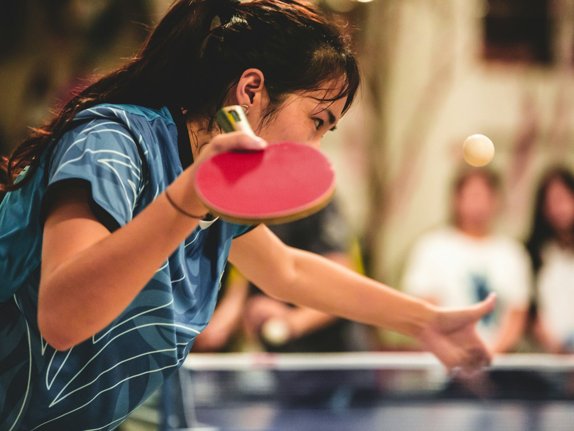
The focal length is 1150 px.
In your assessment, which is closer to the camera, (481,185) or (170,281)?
(170,281)

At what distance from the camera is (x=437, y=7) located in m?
9.90

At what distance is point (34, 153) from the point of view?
82.0 inches

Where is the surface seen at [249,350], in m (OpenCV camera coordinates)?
(-0.31, 1.11, 9.43)

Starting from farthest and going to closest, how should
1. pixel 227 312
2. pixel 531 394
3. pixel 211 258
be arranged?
pixel 227 312
pixel 531 394
pixel 211 258

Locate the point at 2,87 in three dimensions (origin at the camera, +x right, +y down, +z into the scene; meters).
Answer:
(-2.54, -1.14, 10.26)

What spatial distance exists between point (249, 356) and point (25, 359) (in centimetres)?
411

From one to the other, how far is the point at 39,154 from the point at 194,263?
573 mm

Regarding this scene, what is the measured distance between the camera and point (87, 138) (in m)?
1.76

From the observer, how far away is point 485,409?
430cm

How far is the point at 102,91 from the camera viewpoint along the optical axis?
7.41 feet

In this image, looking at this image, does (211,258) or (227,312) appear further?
(227,312)

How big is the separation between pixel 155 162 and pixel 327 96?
0.41 m

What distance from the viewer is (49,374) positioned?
79.9 inches

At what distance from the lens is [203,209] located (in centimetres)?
161

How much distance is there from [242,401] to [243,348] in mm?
5020

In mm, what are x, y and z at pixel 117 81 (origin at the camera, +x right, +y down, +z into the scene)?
(-333, -264, 2260)

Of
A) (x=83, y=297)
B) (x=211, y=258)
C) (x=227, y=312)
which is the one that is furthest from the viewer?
(x=227, y=312)

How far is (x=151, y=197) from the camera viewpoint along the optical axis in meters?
2.03

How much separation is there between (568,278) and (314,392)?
377cm

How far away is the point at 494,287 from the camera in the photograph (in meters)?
7.44

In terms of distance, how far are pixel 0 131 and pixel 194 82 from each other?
323 inches

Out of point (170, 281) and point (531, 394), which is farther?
point (531, 394)
